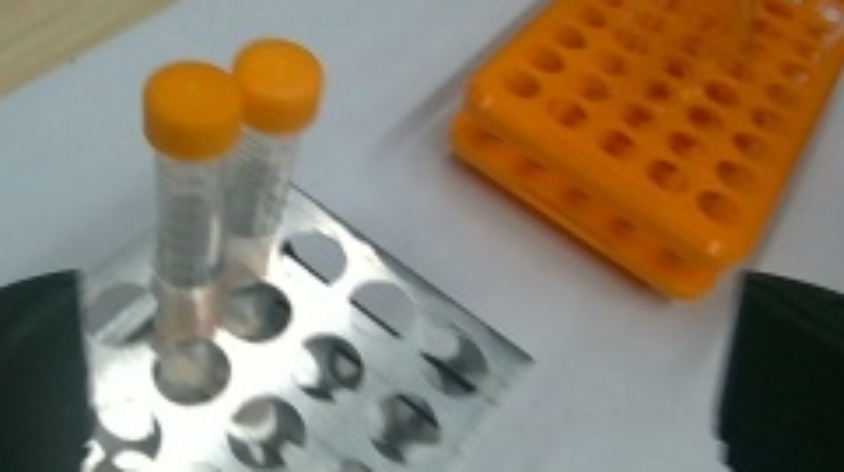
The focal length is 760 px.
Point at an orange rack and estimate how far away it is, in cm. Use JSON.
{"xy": [639, 134], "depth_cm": 30.1}
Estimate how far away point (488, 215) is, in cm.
32.7
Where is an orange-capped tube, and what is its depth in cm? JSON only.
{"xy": [278, 68], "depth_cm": 16.9}
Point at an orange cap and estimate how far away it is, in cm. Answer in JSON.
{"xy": [194, 99], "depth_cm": 15.7}
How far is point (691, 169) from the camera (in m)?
0.295
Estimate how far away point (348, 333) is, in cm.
19.6
